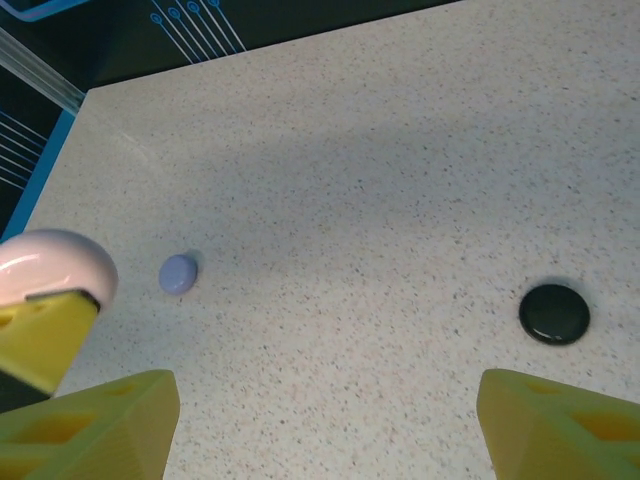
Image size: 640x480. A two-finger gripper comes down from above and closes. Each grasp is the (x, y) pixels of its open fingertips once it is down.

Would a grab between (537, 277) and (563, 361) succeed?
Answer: Yes

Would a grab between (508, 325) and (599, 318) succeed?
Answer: Yes

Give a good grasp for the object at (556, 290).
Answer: [[508, 296], [600, 340]]

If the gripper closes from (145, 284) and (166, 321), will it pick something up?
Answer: No

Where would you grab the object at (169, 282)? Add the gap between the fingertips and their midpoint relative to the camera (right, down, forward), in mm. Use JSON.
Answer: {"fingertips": [[168, 302], [195, 251]], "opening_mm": 69, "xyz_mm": [-171, 40, 479]}

